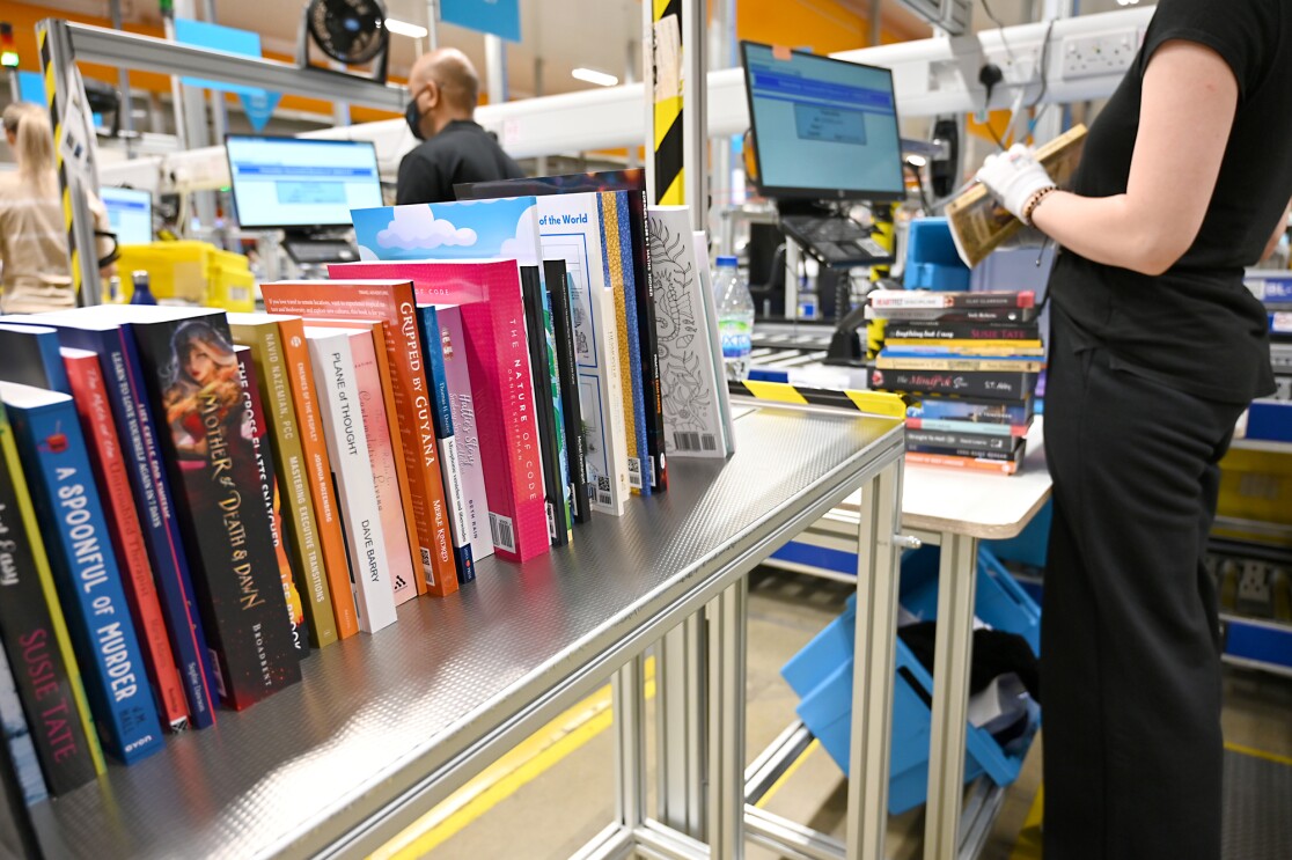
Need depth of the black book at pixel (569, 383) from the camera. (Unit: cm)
82.5 centimeters.

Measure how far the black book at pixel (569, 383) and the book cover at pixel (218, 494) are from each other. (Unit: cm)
30.3 centimeters.

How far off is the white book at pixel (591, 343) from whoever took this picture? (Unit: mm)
856 millimeters.

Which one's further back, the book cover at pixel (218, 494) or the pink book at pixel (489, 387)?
The pink book.

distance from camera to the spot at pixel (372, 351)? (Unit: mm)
702 millimeters.

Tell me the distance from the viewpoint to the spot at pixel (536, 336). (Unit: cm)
79.3 centimeters.

